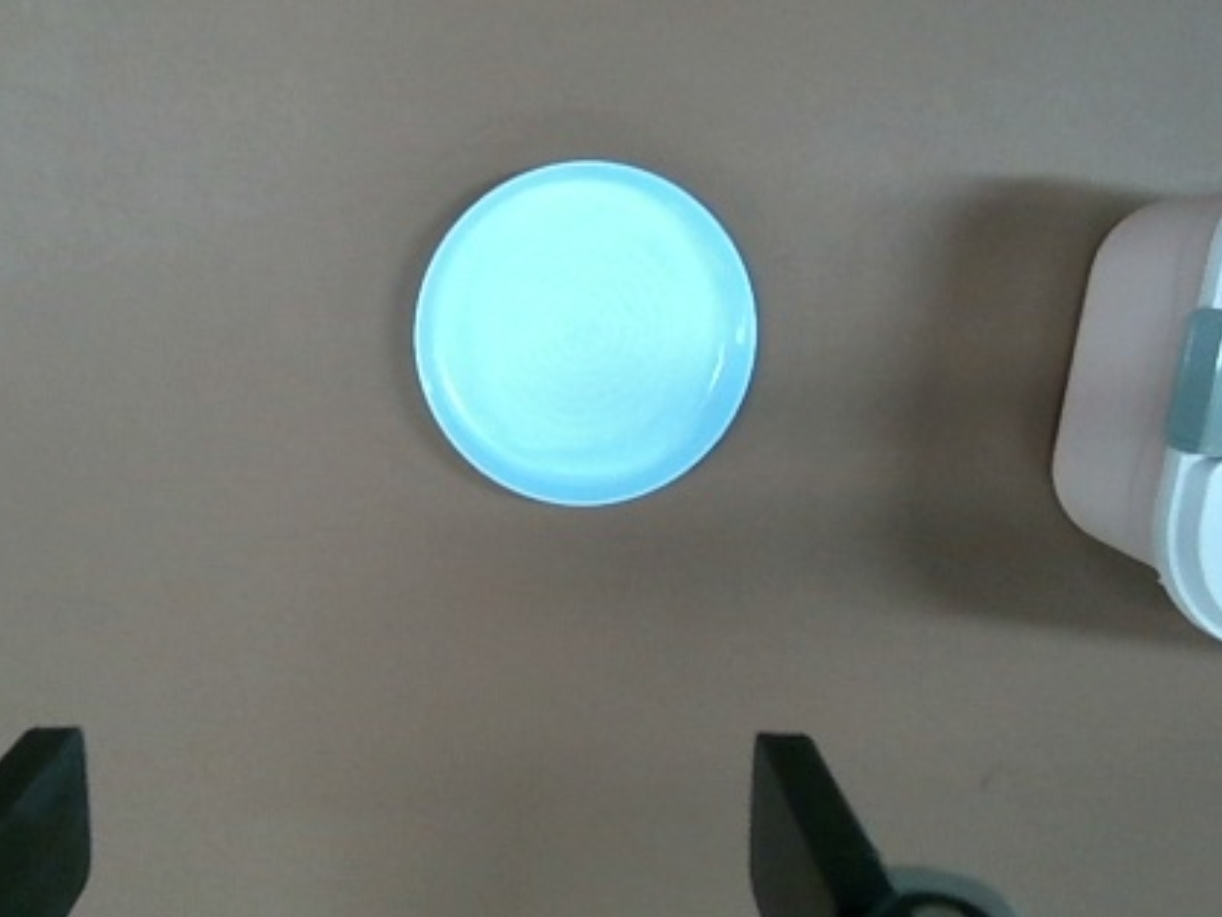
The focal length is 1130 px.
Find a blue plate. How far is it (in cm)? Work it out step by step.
Position in the image: (586, 312)
Endpoints: (464, 455), (706, 212)
Size in pixels = sqrt((706 - 464)^2 + (455 - 212)^2) = 343 px
Physical size: about 18.6 cm
Depth = focal length * physical size / size in pixels = 1130 * 18.6 / 343 = 61.3 cm
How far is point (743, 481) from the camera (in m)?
0.64
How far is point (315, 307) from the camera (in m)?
0.61
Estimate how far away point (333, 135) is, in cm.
60.7
